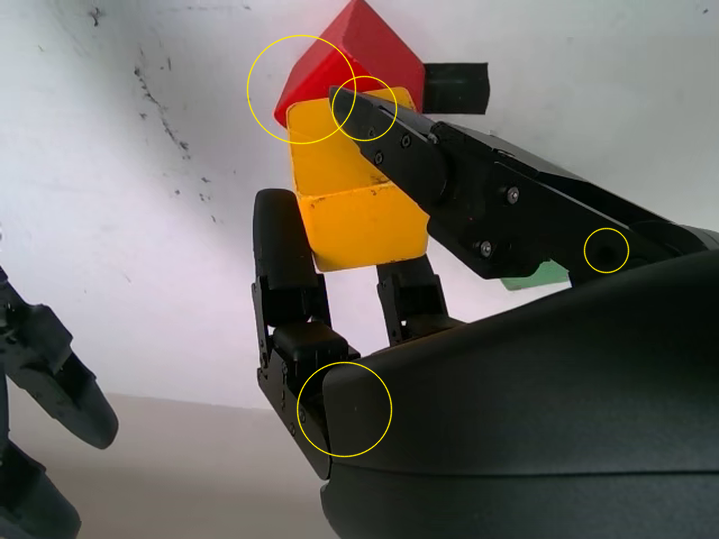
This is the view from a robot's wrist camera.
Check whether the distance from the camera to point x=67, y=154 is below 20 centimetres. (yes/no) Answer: no
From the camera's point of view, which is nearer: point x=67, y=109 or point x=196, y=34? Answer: Closer: point x=196, y=34
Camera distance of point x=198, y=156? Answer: I'd say 28.7 centimetres.
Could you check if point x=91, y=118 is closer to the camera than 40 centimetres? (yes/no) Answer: yes
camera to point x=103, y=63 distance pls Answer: Estimated at 24.1 centimetres.
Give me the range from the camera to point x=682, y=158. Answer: I'd say 23.2 centimetres.
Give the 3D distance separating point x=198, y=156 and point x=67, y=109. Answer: Somewhere around 8.2 centimetres.
